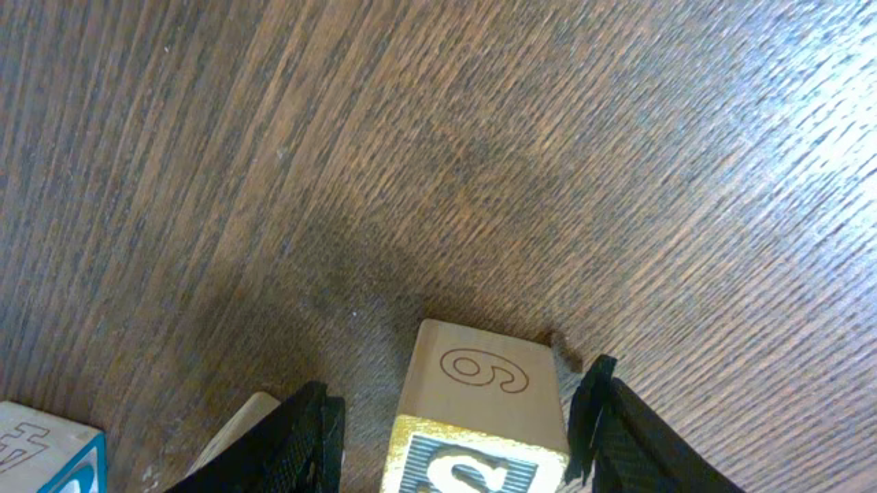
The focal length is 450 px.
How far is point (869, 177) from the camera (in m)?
0.082
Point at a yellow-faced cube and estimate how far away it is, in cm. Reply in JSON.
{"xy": [480, 437], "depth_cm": 7.5}
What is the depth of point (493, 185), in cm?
9.3
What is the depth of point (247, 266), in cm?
10.9
